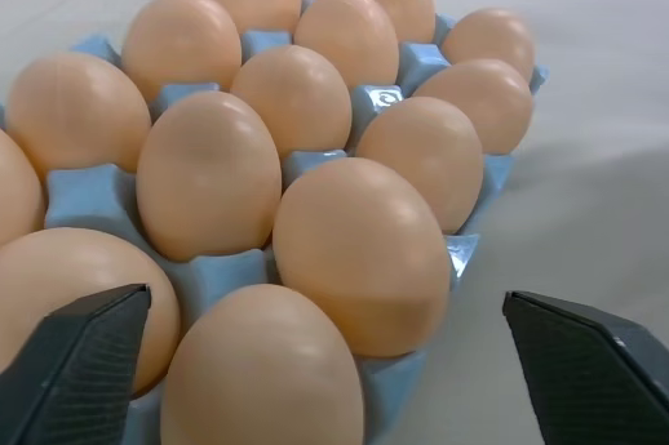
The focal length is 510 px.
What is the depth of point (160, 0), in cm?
18.3
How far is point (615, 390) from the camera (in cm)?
6.8
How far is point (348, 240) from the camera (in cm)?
11.8
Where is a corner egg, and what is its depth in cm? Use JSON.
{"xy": [260, 413], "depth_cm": 8.7}
